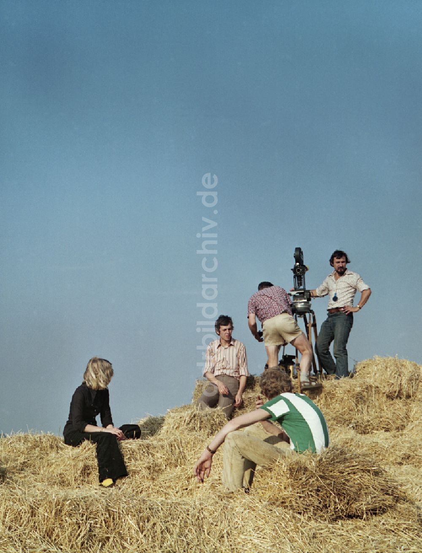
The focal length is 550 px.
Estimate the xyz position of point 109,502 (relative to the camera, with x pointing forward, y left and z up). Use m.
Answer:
(3.68, 0.68, -1.51)

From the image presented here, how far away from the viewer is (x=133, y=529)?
11.4ft

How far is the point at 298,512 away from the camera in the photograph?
369 cm

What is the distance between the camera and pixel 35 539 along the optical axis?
11.0 feet

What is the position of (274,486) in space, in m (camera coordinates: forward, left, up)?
(3.83, -0.44, -1.47)

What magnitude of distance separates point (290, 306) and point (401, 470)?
2878 mm

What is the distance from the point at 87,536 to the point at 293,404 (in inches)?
65.8

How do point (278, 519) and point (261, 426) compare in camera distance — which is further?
point (261, 426)

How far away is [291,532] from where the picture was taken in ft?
11.5

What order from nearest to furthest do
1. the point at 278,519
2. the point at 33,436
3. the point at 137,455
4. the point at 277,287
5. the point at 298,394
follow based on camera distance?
the point at 278,519
the point at 298,394
the point at 137,455
the point at 33,436
the point at 277,287

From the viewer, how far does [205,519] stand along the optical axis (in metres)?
3.67

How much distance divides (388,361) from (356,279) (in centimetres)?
134

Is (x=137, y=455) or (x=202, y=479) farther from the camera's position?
(x=137, y=455)

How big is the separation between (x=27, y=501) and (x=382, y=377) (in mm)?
5294

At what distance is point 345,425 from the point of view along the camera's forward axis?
277 inches

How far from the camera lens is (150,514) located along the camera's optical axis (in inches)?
142

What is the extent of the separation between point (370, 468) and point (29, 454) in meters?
3.85

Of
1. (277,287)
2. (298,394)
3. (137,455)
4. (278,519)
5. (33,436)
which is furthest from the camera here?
(277,287)

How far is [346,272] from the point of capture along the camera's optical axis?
27.9ft

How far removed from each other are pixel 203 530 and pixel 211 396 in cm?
361

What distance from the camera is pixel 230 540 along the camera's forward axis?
3.51 meters

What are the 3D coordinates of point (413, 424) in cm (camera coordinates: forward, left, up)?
(709, -261, -192)

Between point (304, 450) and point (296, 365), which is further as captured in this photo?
point (296, 365)
